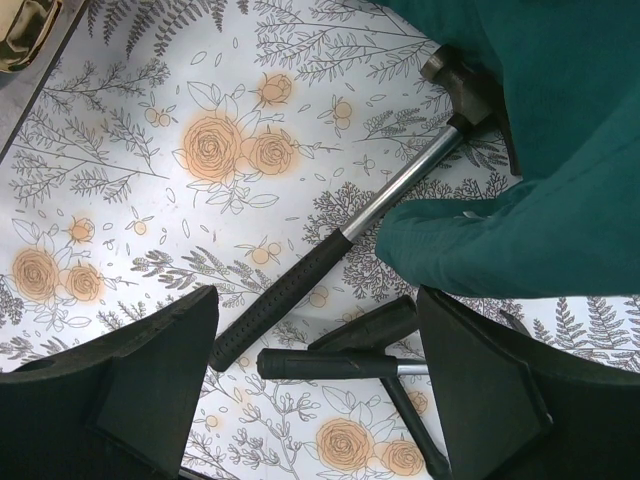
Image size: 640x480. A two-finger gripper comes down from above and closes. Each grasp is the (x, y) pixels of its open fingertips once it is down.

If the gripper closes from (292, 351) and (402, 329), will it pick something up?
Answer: No

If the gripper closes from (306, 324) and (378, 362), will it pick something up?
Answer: No

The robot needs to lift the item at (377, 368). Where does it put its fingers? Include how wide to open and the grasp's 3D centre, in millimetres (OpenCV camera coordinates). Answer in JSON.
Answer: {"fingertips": [[334, 304], [348, 380]], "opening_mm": 51, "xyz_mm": [14, 63, 249]}

